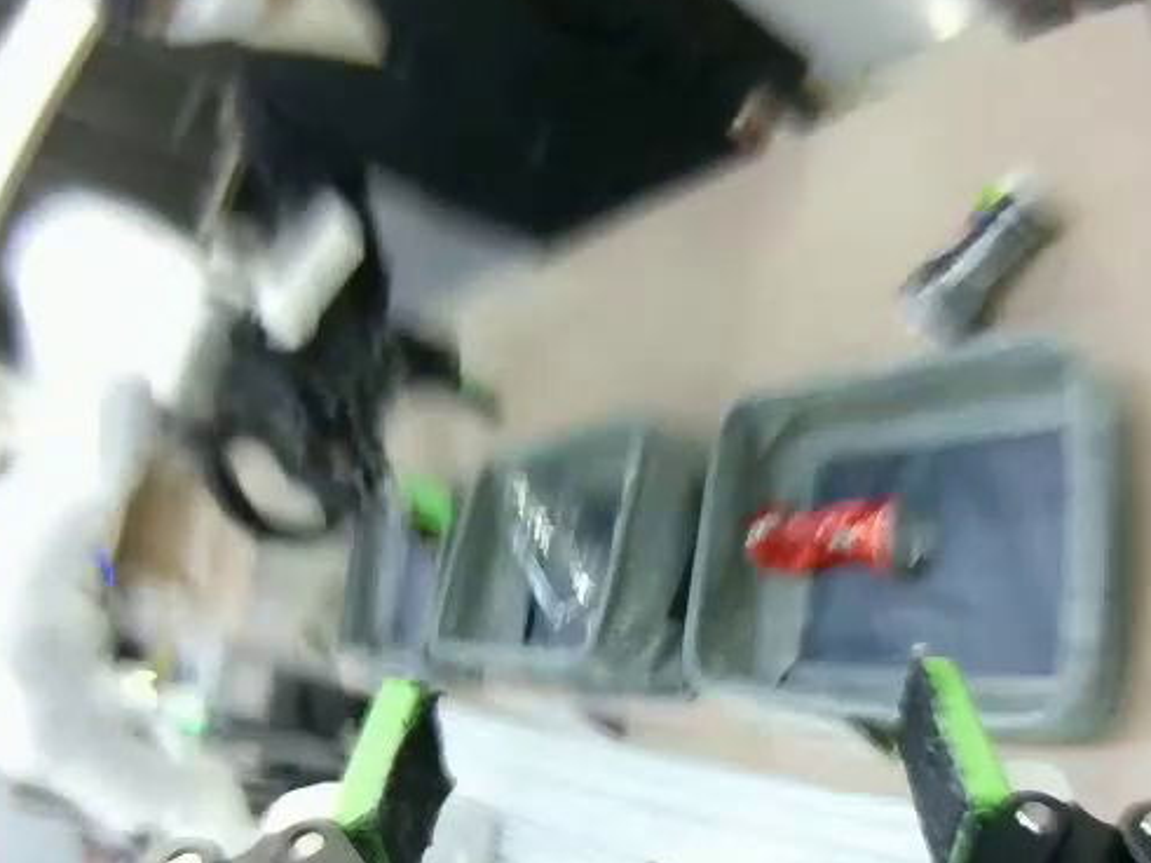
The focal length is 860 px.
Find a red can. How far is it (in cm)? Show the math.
Location: (831, 535)
Edges: (746, 539), (924, 534)
Size in pixels = √((924 − 746)² + (539 − 534)²) = 178 px
Physical size ≈ 12.8 cm
Distance from the camera = focal length × physical size ÷ size in pixels = 860 × 12.8 ÷ 178 = 61.8 cm
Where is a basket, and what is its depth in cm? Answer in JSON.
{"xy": [1095, 547], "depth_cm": 42.8}
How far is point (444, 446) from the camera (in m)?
1.16
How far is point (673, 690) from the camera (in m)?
0.69
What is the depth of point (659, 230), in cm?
91.9
